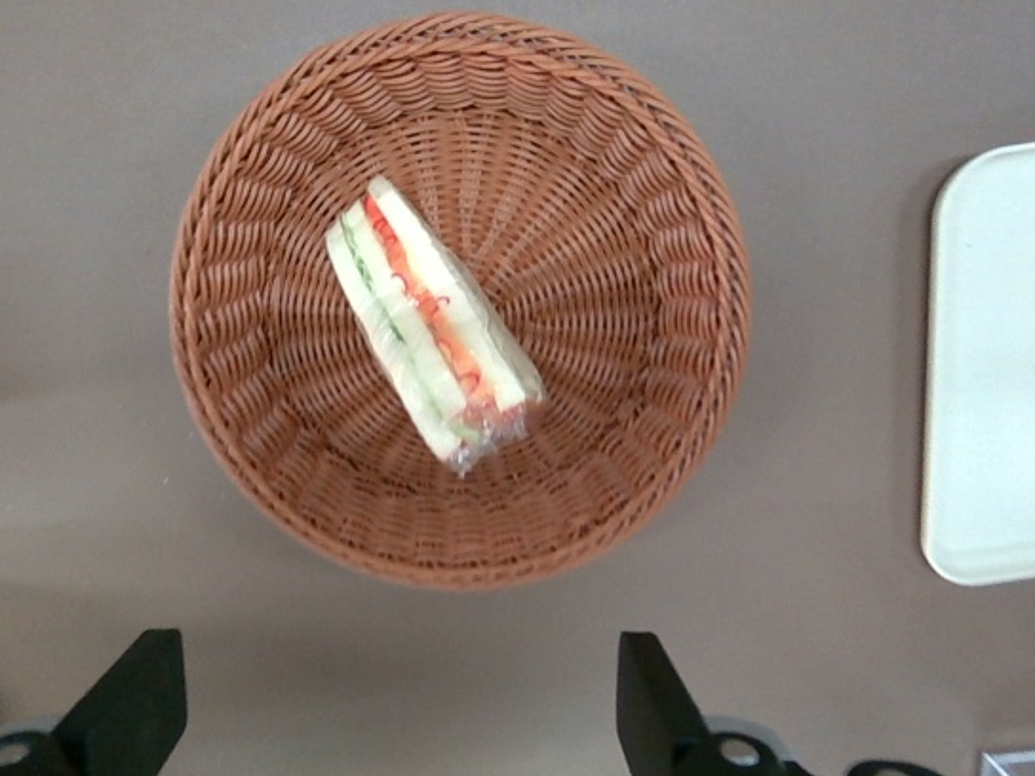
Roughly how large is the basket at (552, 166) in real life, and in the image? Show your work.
Real size ≈ 28.9 cm
Edges: (257, 98), (663, 504)
Size in pixels = √((663 − 257)² + (504 − 98)²) = 574 px
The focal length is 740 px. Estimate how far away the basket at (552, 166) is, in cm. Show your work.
Depth = focal length × real size ÷ size in pixels = 740 × 28.9 ÷ 574 = 37.3 cm
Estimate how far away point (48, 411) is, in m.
0.447
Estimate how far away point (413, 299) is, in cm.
33.7
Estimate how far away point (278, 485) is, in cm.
40.7
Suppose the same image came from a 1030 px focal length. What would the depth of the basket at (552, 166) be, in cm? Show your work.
Depth = focal length × real size ÷ size in pixels = 1030 × 28.9 ÷ 574 = 51.9 cm
